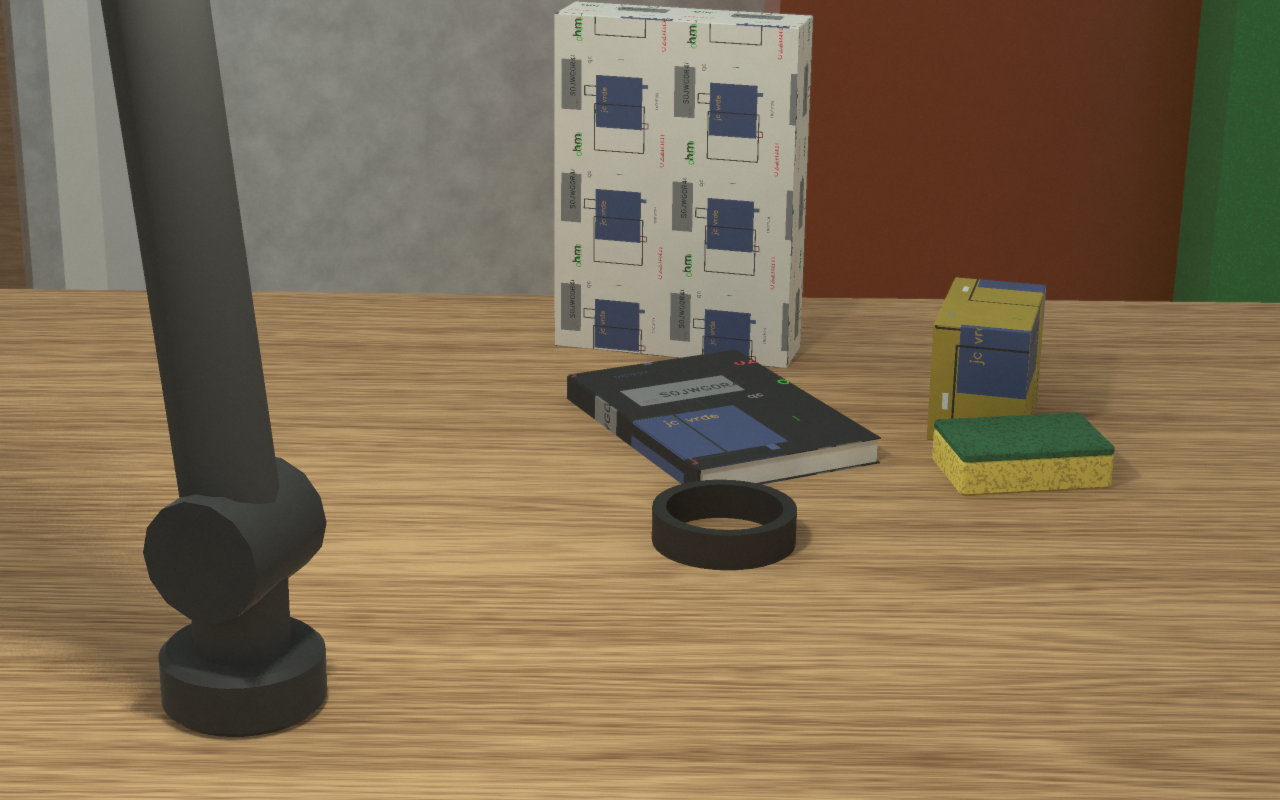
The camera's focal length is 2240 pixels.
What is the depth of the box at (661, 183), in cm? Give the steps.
Actual size ≈ 19.9 cm
Endpoints: (555, 180), (805, 189)
Size in pixels = sqrt((805 - 555)^2 + (189 - 180)^2) = 250 px
Distance from the camera = focal length * actual size / size in pixels = 2240 * 19.9 / 250 = 178.3 cm
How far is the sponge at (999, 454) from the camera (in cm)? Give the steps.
Actual size ≈ 12.5 cm
Endpoints: (932, 458), (1113, 449)
Size in pixels = sqrt((1113 - 932)^2 + (458 - 449)^2) = 181 px
Distance from the camera = focal length * actual size / size in pixels = 2240 * 12.5 / 181 = 154.7 cm
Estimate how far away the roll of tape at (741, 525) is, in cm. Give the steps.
Actual size ≈ 9.1 cm
Endpoints: (652, 525), (795, 525)
Size in pixels = 795 - 652 = 143 px
Distance from the camera = focal length * actual size / size in pixels = 2240 * 9.1 / 143 = 142.5 cm
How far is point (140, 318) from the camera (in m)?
1.89
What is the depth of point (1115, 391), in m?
1.74
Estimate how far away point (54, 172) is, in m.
4.12
